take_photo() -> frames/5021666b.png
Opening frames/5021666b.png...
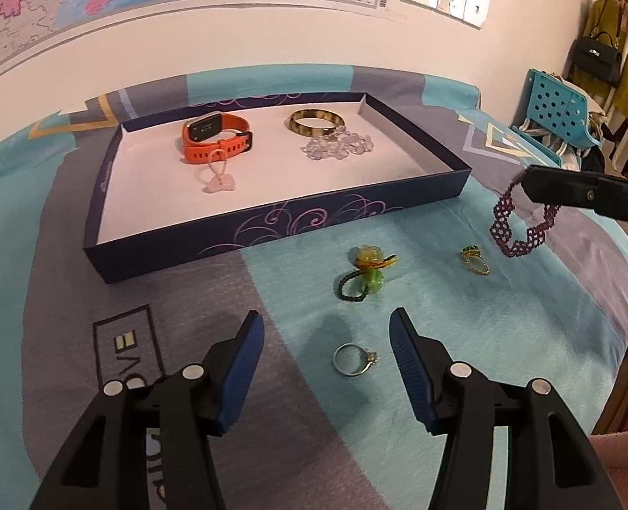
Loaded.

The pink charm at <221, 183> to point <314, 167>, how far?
3.2 inches
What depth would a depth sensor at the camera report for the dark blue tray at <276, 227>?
6.8 inches
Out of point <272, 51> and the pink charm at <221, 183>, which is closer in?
the pink charm at <221, 183>
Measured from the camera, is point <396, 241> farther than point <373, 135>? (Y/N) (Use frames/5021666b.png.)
N
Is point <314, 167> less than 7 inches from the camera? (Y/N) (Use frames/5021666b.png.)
N
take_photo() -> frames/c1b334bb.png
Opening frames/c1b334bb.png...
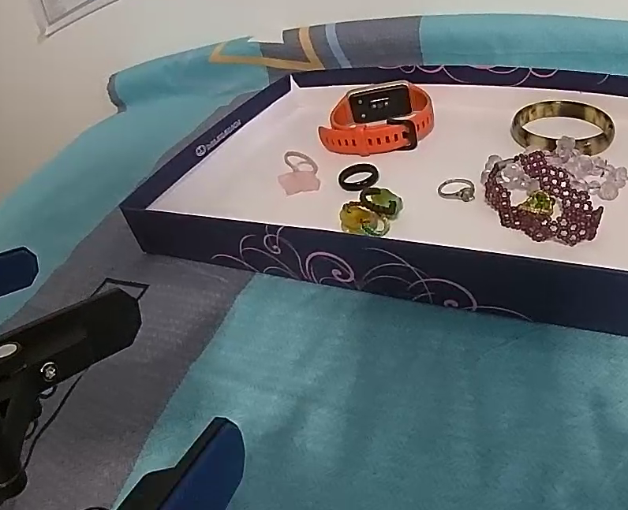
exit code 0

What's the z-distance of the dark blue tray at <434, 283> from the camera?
6.8 inches
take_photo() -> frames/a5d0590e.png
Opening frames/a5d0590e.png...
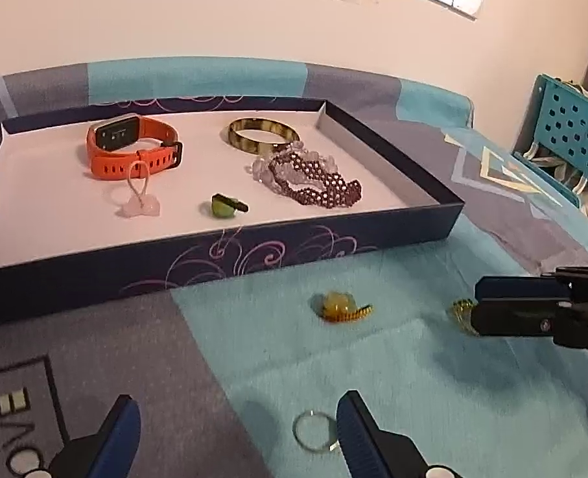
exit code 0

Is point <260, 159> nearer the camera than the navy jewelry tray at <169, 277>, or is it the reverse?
the navy jewelry tray at <169, 277>
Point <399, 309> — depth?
8.1 inches
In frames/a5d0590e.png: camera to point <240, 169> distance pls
11.2 inches
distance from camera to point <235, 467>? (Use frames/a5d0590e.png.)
4.7 inches
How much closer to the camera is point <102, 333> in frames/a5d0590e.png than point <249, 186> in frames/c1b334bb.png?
5.7 inches
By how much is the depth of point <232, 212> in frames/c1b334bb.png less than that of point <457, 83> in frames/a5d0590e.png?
14.2 inches
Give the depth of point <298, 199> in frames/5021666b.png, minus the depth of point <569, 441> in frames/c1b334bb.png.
1.6 inches
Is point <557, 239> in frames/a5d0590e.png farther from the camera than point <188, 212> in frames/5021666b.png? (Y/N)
Y
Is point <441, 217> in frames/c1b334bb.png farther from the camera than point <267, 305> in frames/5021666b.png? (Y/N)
Y
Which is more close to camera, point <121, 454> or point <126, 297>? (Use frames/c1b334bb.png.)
point <126, 297>
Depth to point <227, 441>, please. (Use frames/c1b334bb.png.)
4.2 inches
